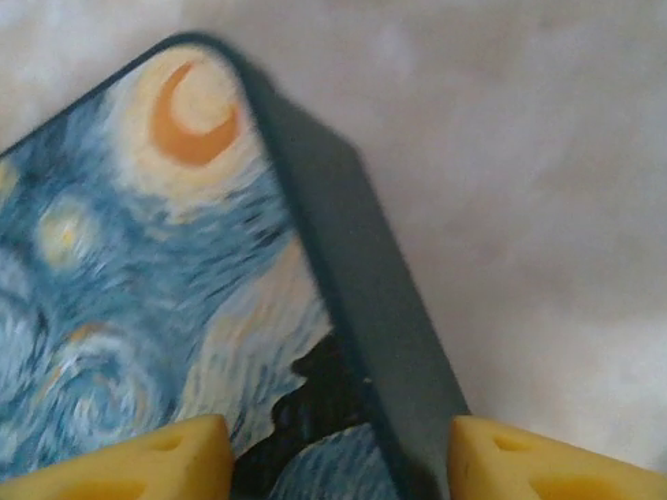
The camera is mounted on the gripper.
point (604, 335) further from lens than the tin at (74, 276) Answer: yes
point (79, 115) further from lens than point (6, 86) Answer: no
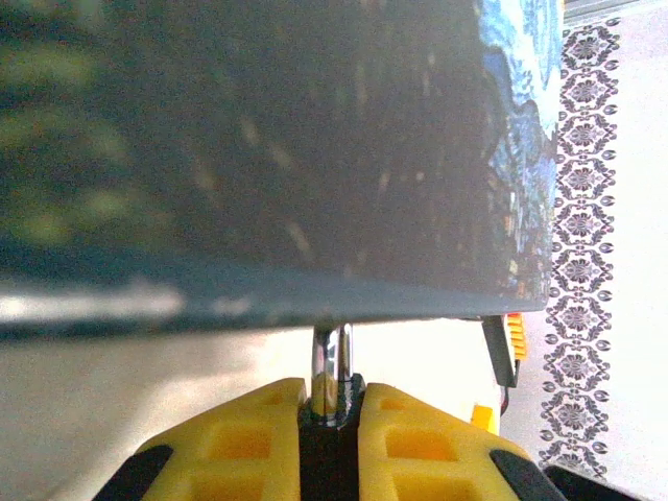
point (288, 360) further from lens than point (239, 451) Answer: yes
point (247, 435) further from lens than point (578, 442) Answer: no
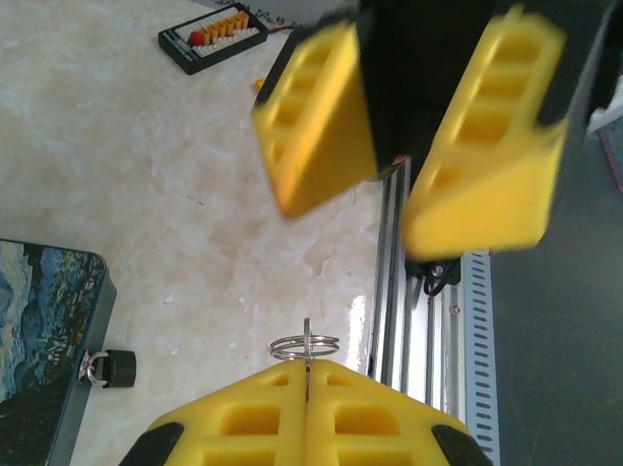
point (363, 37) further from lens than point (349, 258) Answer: no
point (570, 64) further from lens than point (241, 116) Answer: no
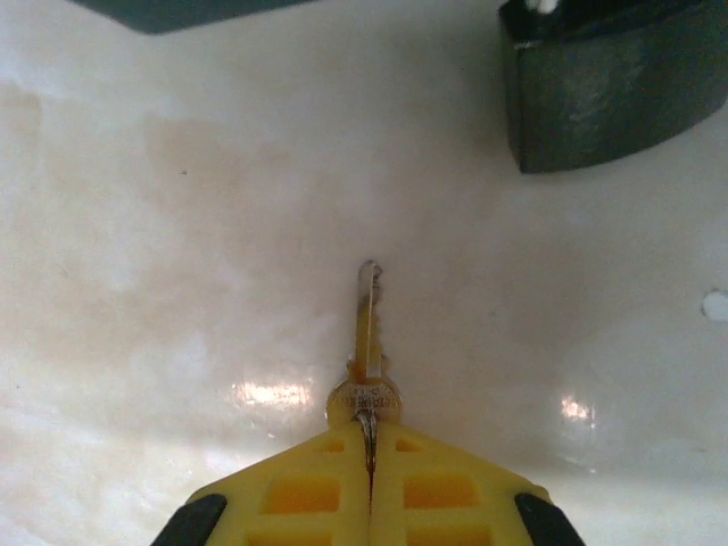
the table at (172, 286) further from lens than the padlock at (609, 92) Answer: yes
